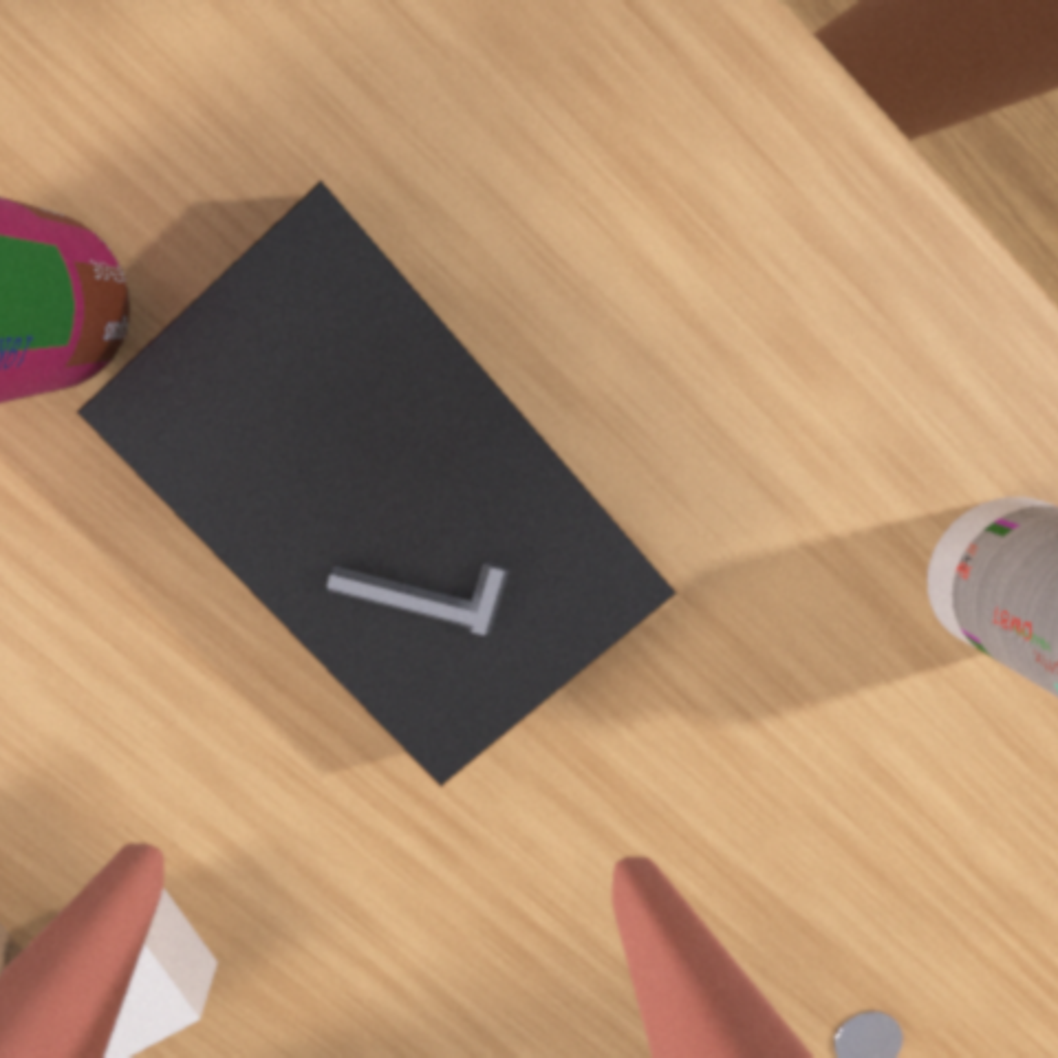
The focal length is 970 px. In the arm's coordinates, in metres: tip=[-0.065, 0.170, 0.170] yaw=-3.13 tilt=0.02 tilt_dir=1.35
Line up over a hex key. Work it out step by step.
Hex key: at (428, 600)
Spot straight below the gripper: (403, 588)
Gap right in the image: about 0.007 m
Gap up in the image: about -0.003 m
Image right, in the arm's axes = (cos(yaw), sin(yaw)) = (cos(-3.13), sin(-3.13)) = (-1.000, -0.012)
Image up, in the arm's axes = (-sin(yaw), cos(yaw)) = (0.012, -1.000)
Move = gap right * image right + gap up * image up = 0.007 * (-1.000, -0.012) + (-0.003) * (0.012, -1.000) = (-0.007, 0.003) m
Target = tip + move = (-0.065, 0.170) + (-0.007, 0.003) = (-0.072, 0.173) m
Distance to move = sqrt((-0.007)^2 + 0.003^2) = 0.008 m
Lined up to begin with (within 0.02 m)? 0.008 < 0.02, so yes
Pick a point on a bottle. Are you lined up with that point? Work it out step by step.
Bottle: at (1052, 602)
Spot straight below the gripper: (403, 588)
Gap right in the image: about 0.173 m
Gap up in the image: about 0.009 m
Image right, in the arm's axes = (cos(yaw), sin(yaw)) = (cos(-3.13), sin(-3.13)) = (-1.000, -0.012)
Image up, in the arm's axes = (-sin(yaw), cos(yaw)) = (0.012, -1.000)
Move = gap right * image right + gap up * image up = 0.173 * (-1.000, -0.012) + 0.009 * (0.012, -1.000) = (-0.173, -0.011) m
Target = tip + move = (-0.065, 0.170) + (-0.173, -0.011) = (-0.238, 0.159) m
Distance to move = sqrt((-0.173)^2 + (-0.011)^2) = 0.173 m
Lined up (within 0.02 m)? 0.173 >= 0.02, so no
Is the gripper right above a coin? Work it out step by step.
Coin: at (869, 1037)
Spot straight below the gripper: (403, 588)
Gap right in the image: about 0.177 m
Gap up in the image: about -0.175 m
Image right, in the arm's axes = (cos(yaw), sin(yaw)) = (cos(-3.13), sin(-3.13)) = (-1.000, -0.012)
Image up, in the arm's axes = (-sin(yaw), cos(yaw)) = (0.012, -1.000)
Move = gap right * image right + gap up * image up = 0.177 * (-1.000, -0.012) + (-0.175) * (0.012, -1.000) = (-0.179, 0.173) m
Target = tip + move = (-0.065, 0.170) + (-0.179, 0.173) = (-0.244, 0.343) m
Distance to move = sqrt((-0.179)^2 + 0.173^2) = 0.249 m
Lined up (within 0.02 m)? 0.249 >= 0.02, so no
